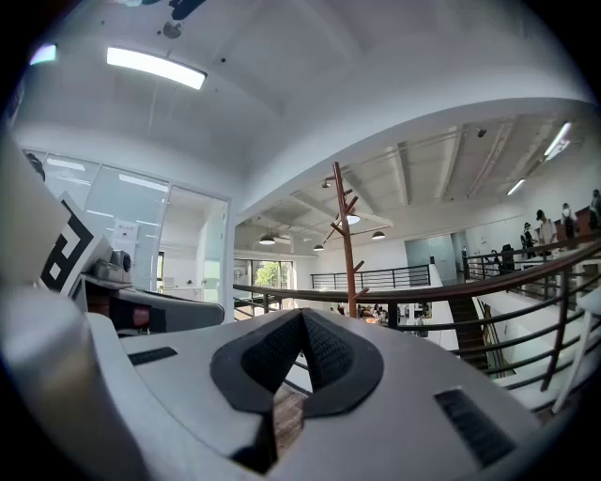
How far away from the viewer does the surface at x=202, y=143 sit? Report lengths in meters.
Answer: 1.86 metres.
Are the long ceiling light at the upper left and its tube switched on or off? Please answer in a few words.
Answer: Switched on
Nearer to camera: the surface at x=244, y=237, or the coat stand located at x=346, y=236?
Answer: The coat stand located at x=346, y=236.
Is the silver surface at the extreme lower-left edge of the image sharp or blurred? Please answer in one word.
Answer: Blurred
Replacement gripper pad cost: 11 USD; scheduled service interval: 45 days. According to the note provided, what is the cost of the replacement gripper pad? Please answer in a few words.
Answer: 11 USD
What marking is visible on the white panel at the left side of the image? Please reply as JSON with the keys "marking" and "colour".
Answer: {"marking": "bold blocky shape", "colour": "black"}
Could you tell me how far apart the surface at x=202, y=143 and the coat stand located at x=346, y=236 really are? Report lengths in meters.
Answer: 2.82 metres.
